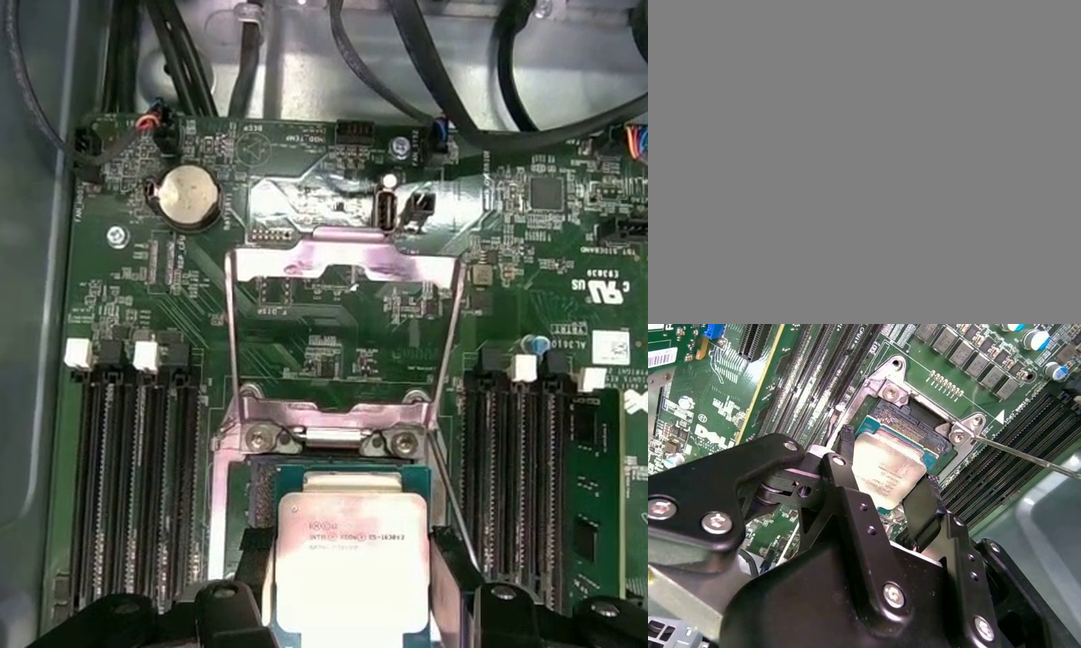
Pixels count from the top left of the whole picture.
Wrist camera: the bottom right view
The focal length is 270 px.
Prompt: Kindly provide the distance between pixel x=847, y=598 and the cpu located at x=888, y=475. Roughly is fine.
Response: 94 millimeters

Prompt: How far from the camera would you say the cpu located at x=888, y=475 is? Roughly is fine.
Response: 150 millimeters

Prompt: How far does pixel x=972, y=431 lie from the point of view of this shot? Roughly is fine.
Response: 152 millimeters

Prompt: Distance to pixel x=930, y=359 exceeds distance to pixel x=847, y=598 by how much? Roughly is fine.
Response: 73 millimeters

